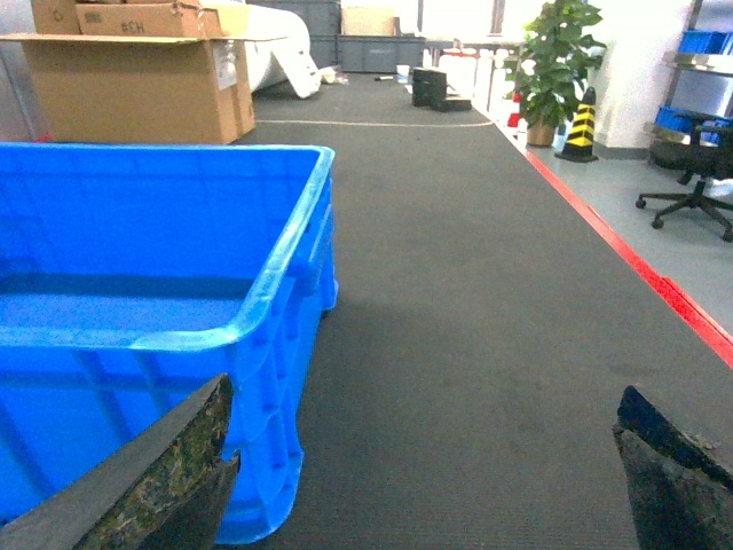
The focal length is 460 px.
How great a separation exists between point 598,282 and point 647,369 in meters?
0.174

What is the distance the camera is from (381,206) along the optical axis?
819 mm

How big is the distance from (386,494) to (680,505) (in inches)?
10.62

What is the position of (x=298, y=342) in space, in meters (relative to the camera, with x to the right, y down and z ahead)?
(-0.057, 0.043, 0.345)

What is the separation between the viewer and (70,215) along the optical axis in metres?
0.510

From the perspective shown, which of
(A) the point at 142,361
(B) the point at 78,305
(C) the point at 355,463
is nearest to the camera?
(A) the point at 142,361

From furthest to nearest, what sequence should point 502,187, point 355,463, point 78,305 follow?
point 502,187 → point 78,305 → point 355,463

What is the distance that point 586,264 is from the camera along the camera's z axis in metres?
0.634

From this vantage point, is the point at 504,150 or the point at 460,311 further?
the point at 504,150

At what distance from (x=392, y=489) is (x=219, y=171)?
1.139 feet

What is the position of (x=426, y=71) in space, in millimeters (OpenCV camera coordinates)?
(193, -788, 1687)

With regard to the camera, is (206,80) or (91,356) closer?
(91,356)

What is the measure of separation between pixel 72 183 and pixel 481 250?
1.693 feet

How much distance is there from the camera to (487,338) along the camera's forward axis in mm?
476

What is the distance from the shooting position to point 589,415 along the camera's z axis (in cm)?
38.4

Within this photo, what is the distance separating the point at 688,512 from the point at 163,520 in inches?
3.32

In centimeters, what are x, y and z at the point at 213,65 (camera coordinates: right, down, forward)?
(-36.7, -50.1, 104.2)

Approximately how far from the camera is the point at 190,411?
84mm

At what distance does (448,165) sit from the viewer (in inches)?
41.04

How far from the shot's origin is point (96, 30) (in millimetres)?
1039

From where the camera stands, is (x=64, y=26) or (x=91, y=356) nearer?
(x=91, y=356)

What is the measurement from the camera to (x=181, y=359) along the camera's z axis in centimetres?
20.8

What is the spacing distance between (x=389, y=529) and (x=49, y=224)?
0.494 m
